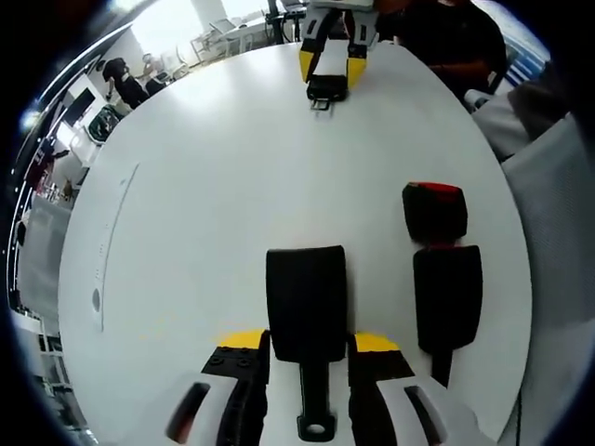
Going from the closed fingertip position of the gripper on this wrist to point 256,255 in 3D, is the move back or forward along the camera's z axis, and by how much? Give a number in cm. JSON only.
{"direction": "forward", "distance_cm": 4.6}

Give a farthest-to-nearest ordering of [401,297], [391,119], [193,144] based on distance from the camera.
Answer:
[193,144], [391,119], [401,297]

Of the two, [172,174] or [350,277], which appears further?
[172,174]

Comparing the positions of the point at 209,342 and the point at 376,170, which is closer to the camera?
the point at 209,342

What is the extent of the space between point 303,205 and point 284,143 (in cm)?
8.2

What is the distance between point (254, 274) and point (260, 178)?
0.306 feet

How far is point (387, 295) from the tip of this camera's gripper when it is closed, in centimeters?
6.2

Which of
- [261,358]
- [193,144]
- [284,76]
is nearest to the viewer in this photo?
[261,358]

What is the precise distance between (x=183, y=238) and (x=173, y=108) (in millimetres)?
373

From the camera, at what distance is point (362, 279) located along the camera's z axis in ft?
0.472

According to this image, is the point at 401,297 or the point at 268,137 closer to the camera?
the point at 401,297

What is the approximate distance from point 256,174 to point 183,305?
151 mm

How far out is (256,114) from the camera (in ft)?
0.737

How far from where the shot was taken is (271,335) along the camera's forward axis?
0.332ft

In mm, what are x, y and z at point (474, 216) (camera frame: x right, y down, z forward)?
(166, -19, 144)

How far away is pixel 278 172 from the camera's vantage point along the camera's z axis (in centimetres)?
18.5

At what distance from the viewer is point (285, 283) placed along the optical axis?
106mm

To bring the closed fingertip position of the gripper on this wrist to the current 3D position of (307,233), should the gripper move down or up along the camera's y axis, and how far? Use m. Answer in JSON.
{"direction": "up", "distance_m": 0.061}

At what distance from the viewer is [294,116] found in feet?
0.693

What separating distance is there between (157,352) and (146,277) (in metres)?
0.090

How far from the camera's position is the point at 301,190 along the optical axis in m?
0.174

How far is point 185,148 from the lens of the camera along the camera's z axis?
229mm

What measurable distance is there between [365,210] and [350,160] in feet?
0.184

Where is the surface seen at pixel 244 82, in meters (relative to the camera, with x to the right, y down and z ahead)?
(-0.119, -0.291, 0.274)

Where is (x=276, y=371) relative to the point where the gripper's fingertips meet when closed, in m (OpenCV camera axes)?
(-0.028, 0.049, 0.014)

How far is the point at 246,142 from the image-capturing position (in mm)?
207

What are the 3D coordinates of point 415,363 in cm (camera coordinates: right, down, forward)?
(8.5, 10.1, 11.5)
